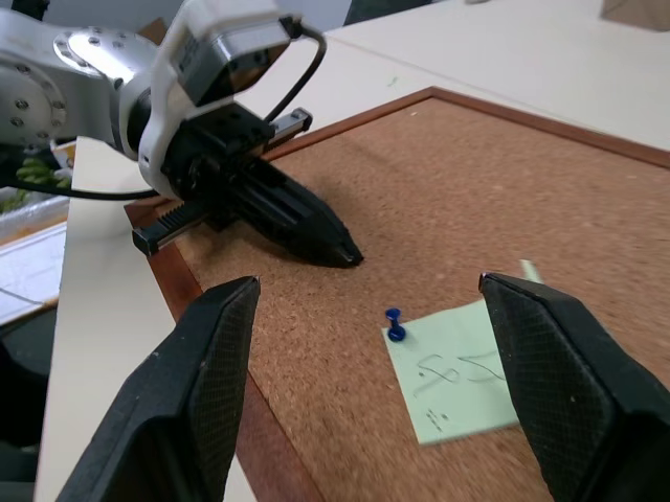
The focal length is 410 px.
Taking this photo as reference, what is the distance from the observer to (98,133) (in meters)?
0.240

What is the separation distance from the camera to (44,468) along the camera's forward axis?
0.494ft

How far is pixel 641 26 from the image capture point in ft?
1.635

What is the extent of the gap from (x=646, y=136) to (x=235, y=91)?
0.295m

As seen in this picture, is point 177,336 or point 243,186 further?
point 243,186

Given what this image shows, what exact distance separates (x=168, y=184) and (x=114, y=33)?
0.095 meters

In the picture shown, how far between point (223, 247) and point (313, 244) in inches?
2.45

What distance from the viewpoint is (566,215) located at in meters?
0.216

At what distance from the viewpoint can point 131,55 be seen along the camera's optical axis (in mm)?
224

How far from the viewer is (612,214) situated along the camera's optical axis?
8.35 inches

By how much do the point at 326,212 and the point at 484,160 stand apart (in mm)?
131

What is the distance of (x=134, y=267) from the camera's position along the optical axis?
0.789 ft

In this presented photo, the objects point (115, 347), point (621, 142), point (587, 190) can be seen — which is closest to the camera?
point (115, 347)

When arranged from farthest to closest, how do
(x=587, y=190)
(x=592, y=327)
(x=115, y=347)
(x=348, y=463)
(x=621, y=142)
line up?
1. (x=621, y=142)
2. (x=587, y=190)
3. (x=115, y=347)
4. (x=348, y=463)
5. (x=592, y=327)

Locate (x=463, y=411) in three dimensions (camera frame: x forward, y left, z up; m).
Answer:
(0.141, -0.046, -0.056)

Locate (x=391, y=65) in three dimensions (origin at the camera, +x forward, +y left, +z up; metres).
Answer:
(0.510, -0.076, 0.232)

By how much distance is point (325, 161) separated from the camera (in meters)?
0.303

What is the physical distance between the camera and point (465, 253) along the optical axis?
0.670ft

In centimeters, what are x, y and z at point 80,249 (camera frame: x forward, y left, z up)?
(26.6, 16.3, 0.1)

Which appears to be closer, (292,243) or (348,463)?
(348,463)

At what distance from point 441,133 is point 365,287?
0.174m

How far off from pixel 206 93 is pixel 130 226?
143 millimetres

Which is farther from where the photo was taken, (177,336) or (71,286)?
(71,286)
